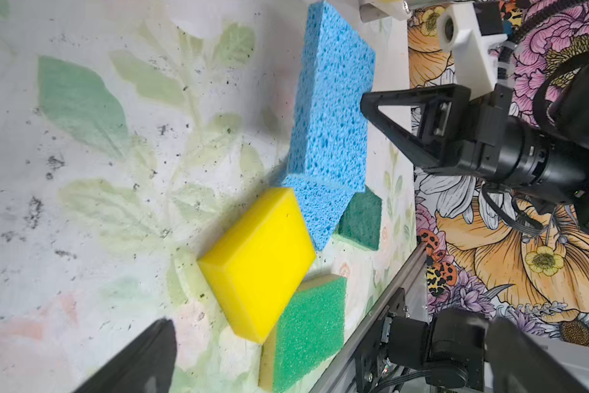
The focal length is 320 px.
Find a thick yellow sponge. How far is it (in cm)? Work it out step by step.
Pixel: (260, 258)
Edge pixels: (222, 310), (305, 224)
Size in pixels = sqrt((305 - 222)^2 + (310 - 224)^2) = 120 px
Actual size ≈ 8.6 cm
Distance from the camera = focal length * actual size / size in pixels = 320 * 8.6 / 120 = 22.9 cm
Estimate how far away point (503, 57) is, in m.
0.28
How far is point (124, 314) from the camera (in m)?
0.17
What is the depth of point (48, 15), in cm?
14.5
